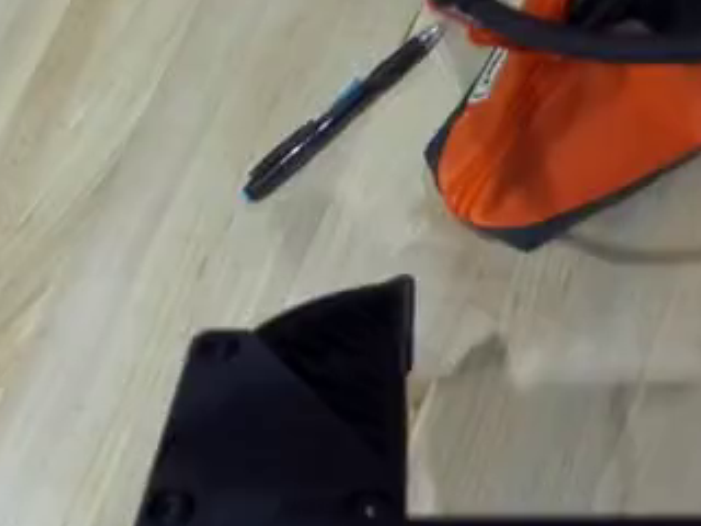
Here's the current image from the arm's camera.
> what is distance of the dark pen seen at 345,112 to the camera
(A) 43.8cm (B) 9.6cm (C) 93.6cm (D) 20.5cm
A
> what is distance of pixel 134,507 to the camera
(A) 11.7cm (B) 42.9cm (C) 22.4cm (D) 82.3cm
B
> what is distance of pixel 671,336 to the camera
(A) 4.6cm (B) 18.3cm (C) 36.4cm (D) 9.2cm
C
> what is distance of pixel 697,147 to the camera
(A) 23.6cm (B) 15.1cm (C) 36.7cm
C
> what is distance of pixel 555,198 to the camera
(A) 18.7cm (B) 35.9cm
B
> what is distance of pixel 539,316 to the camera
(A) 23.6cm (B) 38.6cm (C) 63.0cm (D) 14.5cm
B
